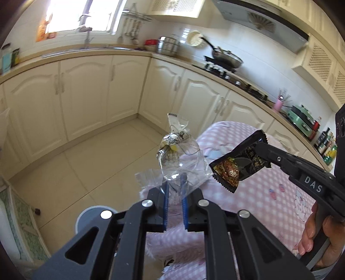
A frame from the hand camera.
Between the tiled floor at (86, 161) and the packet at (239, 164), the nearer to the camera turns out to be the packet.
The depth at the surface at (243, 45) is 101 cm.
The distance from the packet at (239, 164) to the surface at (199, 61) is 161 cm.
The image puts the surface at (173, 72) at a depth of 105 cm.
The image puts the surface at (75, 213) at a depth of 58 cm.
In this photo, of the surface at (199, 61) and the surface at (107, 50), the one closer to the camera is the surface at (107, 50).
